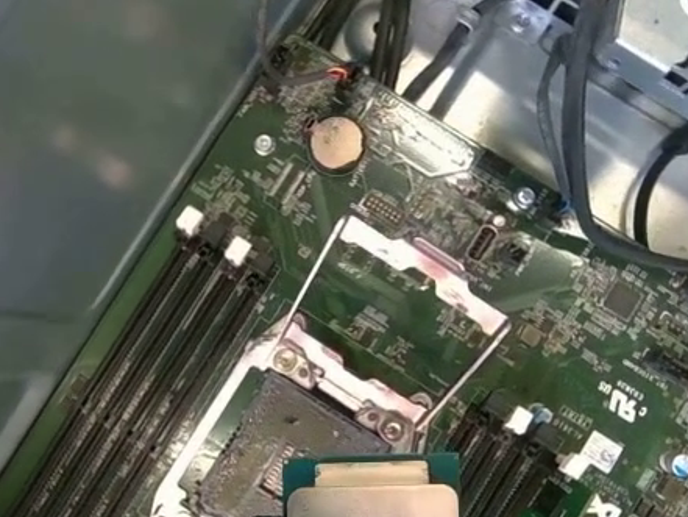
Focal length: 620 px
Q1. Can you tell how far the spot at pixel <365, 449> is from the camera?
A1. 21.9 cm.

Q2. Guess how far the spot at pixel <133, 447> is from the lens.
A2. 22.5 cm.

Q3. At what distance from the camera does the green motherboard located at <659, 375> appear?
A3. 22.9 cm.

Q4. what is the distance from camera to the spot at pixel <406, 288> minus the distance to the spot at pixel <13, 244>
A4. 7.4 cm.

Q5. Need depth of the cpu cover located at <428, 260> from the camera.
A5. 23.3 cm.

